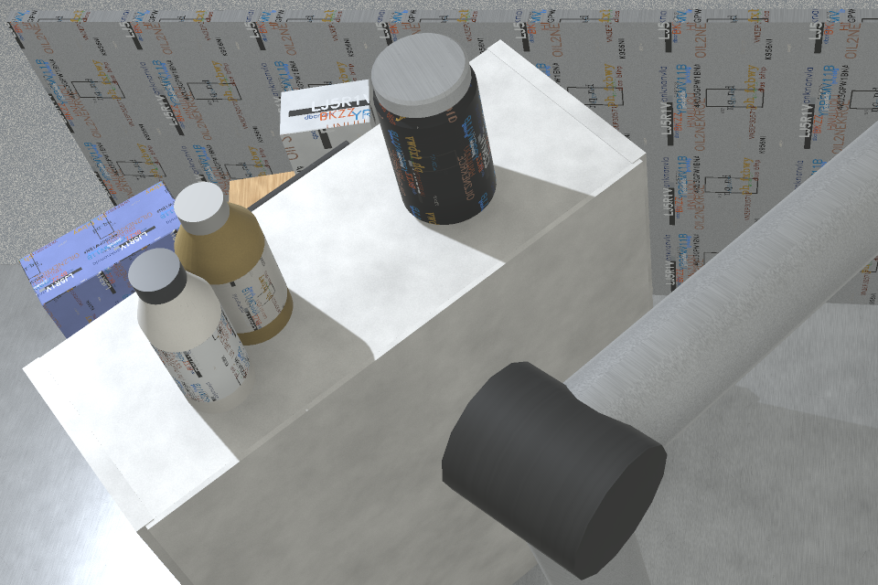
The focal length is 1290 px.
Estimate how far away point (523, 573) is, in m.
1.196
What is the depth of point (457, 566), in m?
1.092
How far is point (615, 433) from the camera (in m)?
0.496
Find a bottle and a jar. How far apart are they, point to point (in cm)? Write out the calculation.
Bottle: at (232, 261), depth ~ 77.1 cm
Jar: at (433, 128), depth ~ 78.2 cm
Offset across the image ~ 14.5 cm
Depth offset = 78.2 - 77.1 = 1.1 cm
Distance = sqrt(offset across the image**2 + depth offset**2) = sqrt(14.5**2 + 1.1**2) = 14.5 cm
